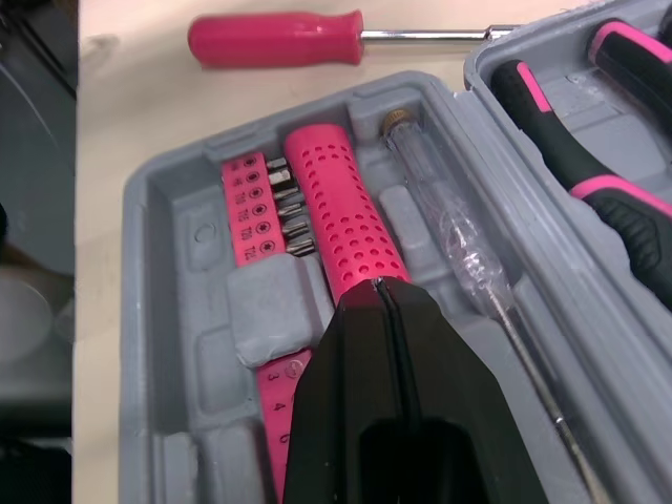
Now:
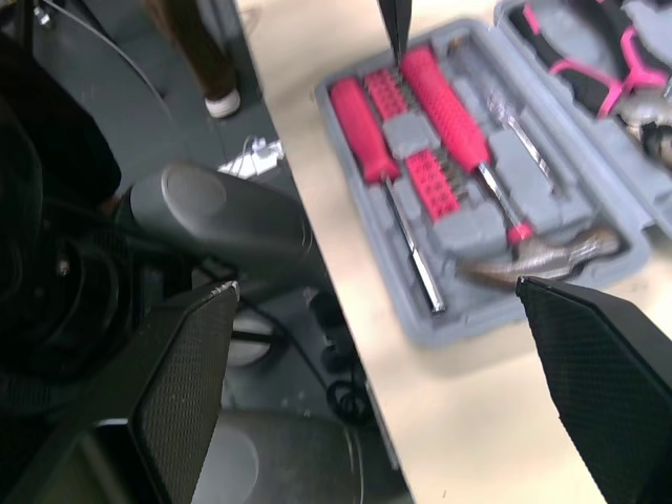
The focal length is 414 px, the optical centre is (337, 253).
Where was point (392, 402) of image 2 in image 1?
out of view
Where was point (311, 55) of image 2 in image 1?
[165, 113]
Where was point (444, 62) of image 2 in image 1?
[371, 150]
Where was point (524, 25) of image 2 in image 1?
[520, 96]
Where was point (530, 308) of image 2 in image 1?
on the gripper
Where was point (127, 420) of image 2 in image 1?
on the gripper
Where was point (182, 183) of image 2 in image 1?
out of view
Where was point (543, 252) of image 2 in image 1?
out of view
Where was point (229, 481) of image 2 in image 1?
out of view
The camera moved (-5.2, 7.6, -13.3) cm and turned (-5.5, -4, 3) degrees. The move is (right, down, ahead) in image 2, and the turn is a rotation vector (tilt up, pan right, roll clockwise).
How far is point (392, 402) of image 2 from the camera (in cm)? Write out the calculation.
In image 1: out of view, so can't triangulate
Depth ~ 20.2 cm
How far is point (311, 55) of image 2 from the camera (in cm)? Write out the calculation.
In image 1: (165, 113)
Lens distortion: small
Corrected for the turn = (165, 113) rotated by (5.5, 4, -3) degrees = (184, 80)
Shift in x = 184 - 311 = -127 px
Pixels from centre = 184 - 337 = -153 px
Depth = (focal length * move right - pixels from centre * move ahead) / shift = (414 * (-5.2) - (-153) * (-13.3)) / (-127) = (-2152.8 - 2034.9) / (-127) = -4187.7 / (-127) = 33.0 cm
